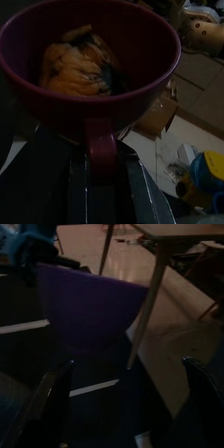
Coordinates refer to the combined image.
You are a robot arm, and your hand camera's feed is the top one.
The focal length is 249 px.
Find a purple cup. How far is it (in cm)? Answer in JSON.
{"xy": [89, 110], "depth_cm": 10.2}
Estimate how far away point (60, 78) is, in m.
0.168
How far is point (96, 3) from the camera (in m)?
0.157
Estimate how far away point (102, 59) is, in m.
0.167
